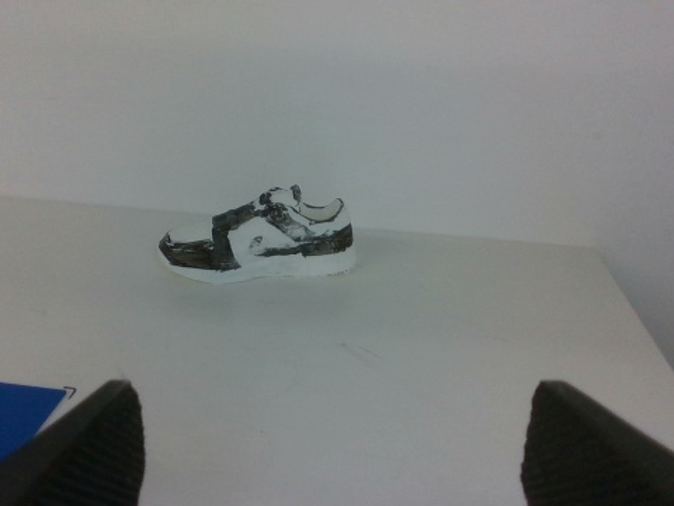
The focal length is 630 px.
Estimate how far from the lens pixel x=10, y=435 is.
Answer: approx. 341 mm
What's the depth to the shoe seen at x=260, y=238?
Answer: approx. 522 mm
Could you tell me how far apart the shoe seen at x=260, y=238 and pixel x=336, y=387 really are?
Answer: approx. 167 mm
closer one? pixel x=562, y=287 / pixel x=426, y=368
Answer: pixel x=426, y=368
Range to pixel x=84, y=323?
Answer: approx. 455 mm
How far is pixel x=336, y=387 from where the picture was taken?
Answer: approx. 402 mm
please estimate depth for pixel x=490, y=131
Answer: approx. 609 mm
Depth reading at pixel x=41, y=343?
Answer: approx. 427 mm
